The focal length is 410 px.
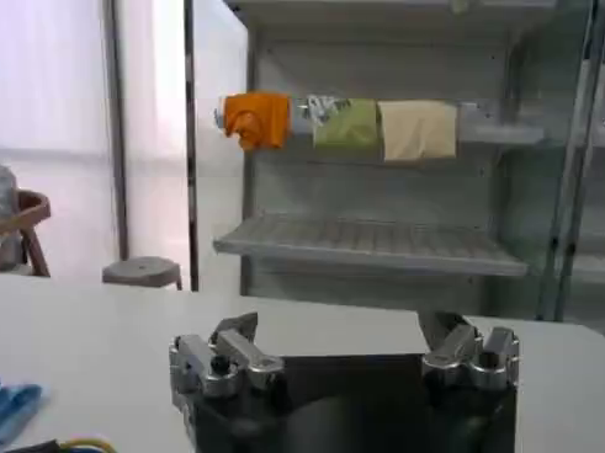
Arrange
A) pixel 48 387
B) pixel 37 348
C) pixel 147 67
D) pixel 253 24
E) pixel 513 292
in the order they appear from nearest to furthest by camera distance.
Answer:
pixel 48 387, pixel 37 348, pixel 513 292, pixel 253 24, pixel 147 67

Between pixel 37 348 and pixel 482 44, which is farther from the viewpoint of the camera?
pixel 482 44

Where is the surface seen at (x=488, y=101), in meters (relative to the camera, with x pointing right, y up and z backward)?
(0.655, 0.439, -1.392)

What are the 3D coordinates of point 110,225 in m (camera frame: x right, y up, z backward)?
(-0.926, 0.002, -2.041)

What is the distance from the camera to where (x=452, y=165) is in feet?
4.688

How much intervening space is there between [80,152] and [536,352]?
6.772 ft

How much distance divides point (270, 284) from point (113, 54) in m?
1.216

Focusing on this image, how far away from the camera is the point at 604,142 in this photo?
969 mm

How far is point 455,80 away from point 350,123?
548mm

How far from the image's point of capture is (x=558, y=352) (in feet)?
1.650

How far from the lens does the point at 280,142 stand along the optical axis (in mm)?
1143

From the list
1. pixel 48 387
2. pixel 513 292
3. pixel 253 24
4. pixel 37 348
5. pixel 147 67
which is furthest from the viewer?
pixel 147 67

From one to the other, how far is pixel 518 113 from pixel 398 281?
0.709 m

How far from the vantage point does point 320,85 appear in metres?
1.490

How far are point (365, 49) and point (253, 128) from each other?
57.9 centimetres

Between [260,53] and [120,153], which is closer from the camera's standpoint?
[260,53]

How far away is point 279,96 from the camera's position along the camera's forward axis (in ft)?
3.778

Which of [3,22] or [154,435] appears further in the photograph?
[3,22]

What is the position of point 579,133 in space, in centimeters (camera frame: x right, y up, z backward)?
(64.5, 21.6, -90.1)

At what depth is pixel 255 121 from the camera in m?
1.144

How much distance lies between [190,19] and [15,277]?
0.710 m

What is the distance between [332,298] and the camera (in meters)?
1.578

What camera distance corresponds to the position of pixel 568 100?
0.923 metres
